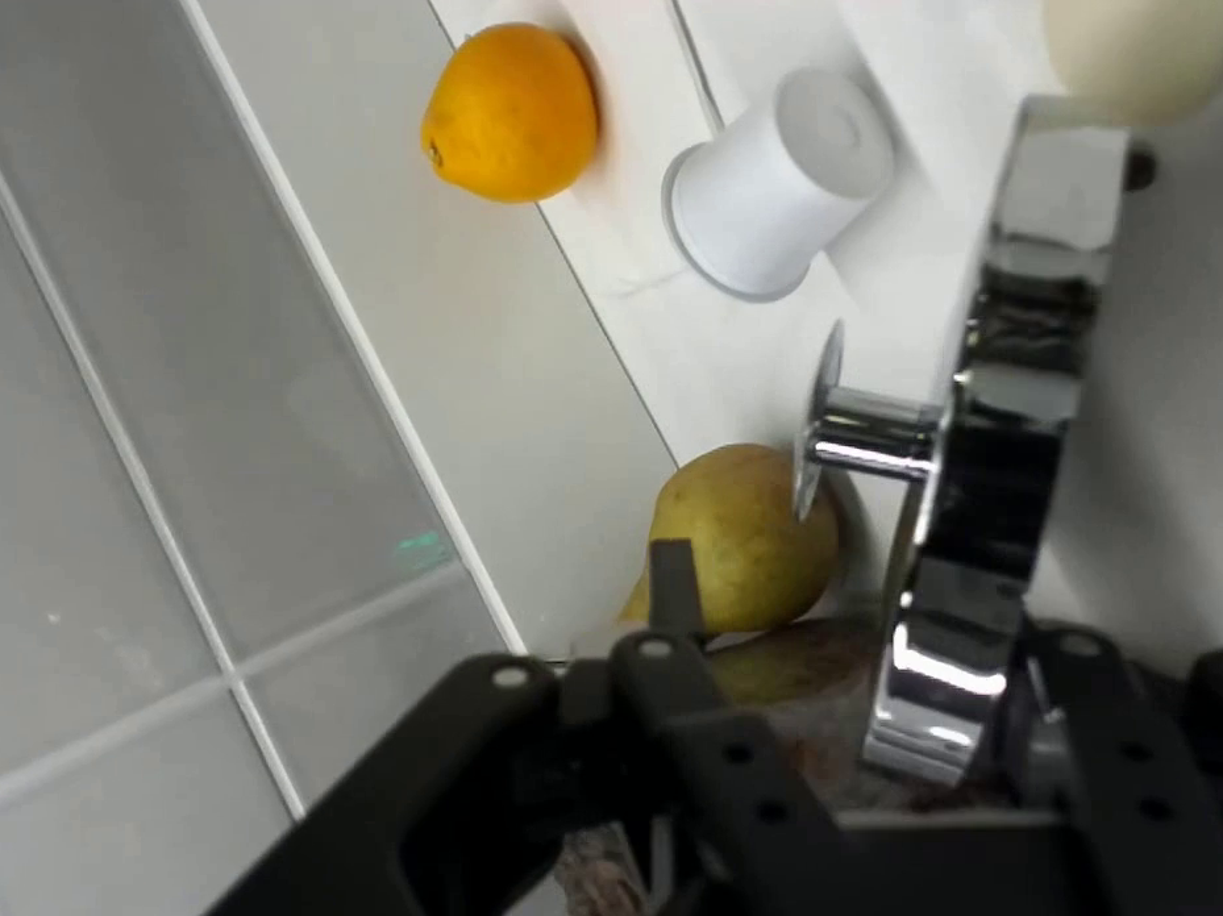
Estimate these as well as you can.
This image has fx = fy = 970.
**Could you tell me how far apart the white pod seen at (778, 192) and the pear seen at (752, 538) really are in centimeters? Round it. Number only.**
12

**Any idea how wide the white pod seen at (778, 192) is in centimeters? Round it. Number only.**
4

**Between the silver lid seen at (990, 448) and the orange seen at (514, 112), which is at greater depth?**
orange

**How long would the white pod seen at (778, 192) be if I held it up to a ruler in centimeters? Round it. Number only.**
6

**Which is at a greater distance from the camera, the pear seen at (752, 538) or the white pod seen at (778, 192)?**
pear

